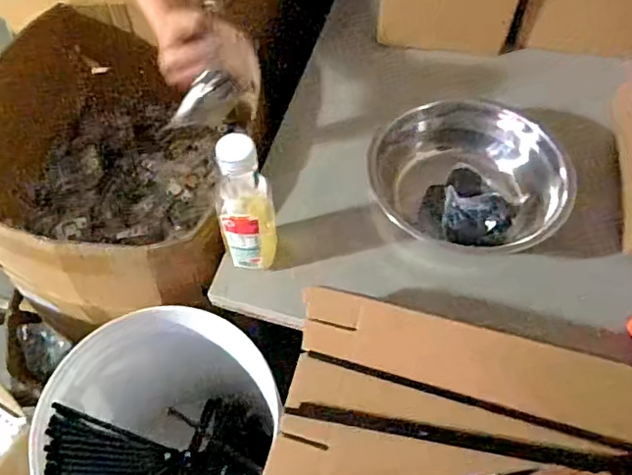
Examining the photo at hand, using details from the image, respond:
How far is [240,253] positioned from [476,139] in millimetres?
360

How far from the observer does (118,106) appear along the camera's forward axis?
103.6cm

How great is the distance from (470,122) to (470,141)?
1.04 inches

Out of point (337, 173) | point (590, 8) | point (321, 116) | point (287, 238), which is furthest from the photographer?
point (590, 8)

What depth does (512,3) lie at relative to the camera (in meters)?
0.864

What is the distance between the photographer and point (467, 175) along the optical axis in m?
0.775

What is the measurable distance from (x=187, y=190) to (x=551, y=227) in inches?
24.04

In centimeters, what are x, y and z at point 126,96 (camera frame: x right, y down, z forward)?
(-36.2, -26.9, 103.8)

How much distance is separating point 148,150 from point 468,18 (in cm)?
62.7

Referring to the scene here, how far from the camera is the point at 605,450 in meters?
0.624

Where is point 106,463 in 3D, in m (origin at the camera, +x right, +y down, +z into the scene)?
(-0.273, 0.295, 0.705)

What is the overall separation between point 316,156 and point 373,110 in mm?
151

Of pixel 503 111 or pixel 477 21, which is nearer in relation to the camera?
pixel 503 111

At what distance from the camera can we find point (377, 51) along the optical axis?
933 mm

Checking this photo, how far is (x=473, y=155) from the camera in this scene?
779mm

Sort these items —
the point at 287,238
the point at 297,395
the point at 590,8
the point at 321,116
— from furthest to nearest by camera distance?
the point at 590,8, the point at 321,116, the point at 287,238, the point at 297,395

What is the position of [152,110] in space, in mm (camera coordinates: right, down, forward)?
(-320, -248, 1063)

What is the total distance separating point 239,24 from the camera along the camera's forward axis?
909 mm

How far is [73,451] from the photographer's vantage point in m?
0.674

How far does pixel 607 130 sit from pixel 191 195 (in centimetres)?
67.9

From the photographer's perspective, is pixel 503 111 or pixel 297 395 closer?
pixel 297 395

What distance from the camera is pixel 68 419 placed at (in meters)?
0.693

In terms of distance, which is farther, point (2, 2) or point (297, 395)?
point (2, 2)
